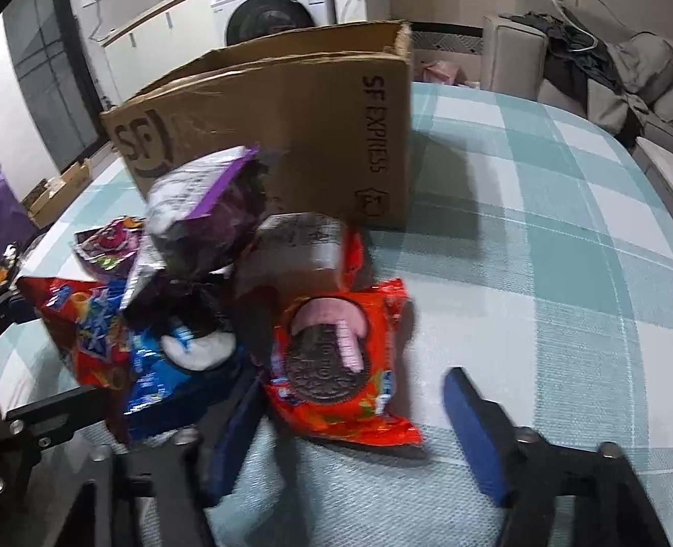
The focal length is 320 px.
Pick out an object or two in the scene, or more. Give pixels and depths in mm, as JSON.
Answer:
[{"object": "orange cookie packet", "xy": [340, 367], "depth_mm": 112}]

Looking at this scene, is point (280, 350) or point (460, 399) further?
point (280, 350)

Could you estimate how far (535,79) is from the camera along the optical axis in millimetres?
854

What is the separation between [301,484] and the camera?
10.9 centimetres

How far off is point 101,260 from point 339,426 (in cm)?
16.6

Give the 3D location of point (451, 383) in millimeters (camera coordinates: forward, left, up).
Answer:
(103, -41, -39)

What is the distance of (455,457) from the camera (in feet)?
0.36

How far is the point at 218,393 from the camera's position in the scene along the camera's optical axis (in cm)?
11.7

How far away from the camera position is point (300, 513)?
101 millimetres

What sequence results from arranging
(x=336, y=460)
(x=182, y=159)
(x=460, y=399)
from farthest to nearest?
(x=182, y=159) > (x=336, y=460) > (x=460, y=399)

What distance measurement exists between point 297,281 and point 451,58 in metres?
2.05

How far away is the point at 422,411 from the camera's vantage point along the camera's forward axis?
0.407 ft

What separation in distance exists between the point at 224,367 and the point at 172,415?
0.103 feet

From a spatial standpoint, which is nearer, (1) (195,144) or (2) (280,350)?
(2) (280,350)

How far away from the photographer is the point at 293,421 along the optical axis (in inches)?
4.23

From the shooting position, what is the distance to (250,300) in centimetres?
15.3

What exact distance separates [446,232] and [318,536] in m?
0.18

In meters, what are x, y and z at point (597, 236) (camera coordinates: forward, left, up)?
(0.177, -0.197, 0.033)
